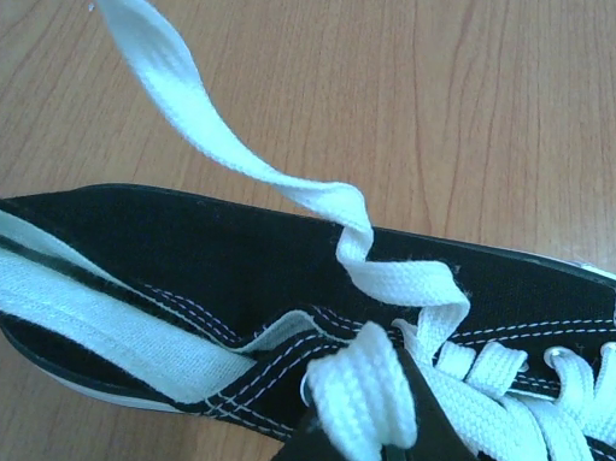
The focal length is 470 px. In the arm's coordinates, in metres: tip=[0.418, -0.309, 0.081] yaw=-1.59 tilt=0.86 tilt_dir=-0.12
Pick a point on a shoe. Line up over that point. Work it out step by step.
Shoe: pixel (582, 379)
Going straight down, the gripper lands at: (376, 376)
Gap right in the picture ≈ 0.055 m
Gap up in the picture ≈ 0.001 m
Picture right, in the arm's axes = (cos(yaw), sin(yaw)) = (cos(-1.59), sin(-1.59)) = (-0.019, -1.000)
Picture up, in the arm's axes = (-sin(yaw), cos(yaw)) = (1.000, -0.019)
Move = gap right * picture right + gap up * picture up = 0.055 * (-0.019, -1.000) + 0.001 * (1.000, -0.019) = (0.000, -0.055) m
Goal = tip + move = (0.418, -0.309) + (0.000, -0.055) = (0.418, -0.364) m
Distance to move = sqrt(0.000^2 + (-0.055)^2) = 0.055 m
Lined up already (within 0.02 m)? 0.055 >= 0.02, so no
